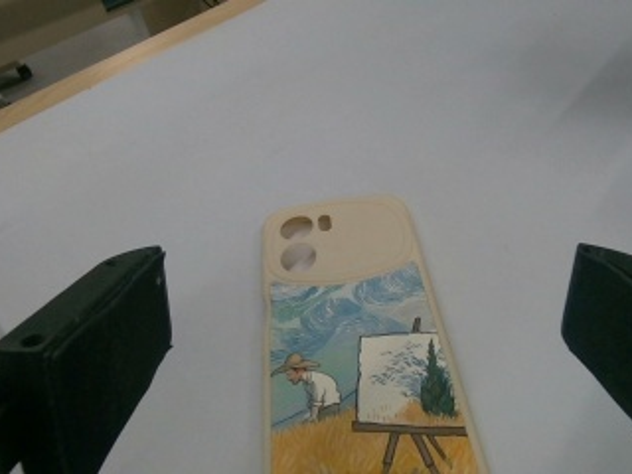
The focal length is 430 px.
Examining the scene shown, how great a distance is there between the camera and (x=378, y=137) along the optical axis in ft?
0.986

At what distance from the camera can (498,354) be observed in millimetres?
188

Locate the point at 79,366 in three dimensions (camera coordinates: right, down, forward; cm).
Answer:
(-3.5, 1.9, 6.3)

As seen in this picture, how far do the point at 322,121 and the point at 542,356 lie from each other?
0.704 feet

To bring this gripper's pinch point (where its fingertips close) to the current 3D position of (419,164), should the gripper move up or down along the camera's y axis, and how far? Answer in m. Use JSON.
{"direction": "up", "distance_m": 0.054}

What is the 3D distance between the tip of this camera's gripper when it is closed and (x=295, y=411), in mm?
85

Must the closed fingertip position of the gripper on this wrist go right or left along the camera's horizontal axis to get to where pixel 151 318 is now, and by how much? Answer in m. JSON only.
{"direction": "left", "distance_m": 0.042}

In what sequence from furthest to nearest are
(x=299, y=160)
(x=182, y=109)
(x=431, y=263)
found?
1. (x=182, y=109)
2. (x=299, y=160)
3. (x=431, y=263)

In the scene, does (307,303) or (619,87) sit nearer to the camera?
(307,303)

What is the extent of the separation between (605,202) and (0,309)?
34.2 cm

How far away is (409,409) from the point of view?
0.164 metres

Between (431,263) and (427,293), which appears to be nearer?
(427,293)

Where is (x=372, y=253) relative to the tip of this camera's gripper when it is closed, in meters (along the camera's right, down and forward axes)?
(0.018, 0.001, 0.103)

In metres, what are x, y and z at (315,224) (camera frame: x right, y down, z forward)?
(-0.001, -0.007, 0.236)

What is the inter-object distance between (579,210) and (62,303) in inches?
9.92

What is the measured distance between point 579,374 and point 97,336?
0.188m

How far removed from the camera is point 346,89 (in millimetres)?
345

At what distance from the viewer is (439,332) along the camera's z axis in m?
0.184

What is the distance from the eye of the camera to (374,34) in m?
0.403

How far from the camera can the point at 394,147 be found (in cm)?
29.1

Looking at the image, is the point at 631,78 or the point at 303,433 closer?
the point at 303,433

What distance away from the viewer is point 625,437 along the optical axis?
0.162 meters

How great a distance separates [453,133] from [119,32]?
88.55 inches

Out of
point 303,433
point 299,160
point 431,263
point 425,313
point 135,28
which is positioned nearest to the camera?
point 303,433

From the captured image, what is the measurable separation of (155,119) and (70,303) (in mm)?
315

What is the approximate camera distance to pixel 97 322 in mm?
67

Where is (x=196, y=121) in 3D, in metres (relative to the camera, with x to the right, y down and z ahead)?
(-0.095, -0.092, 0.340)
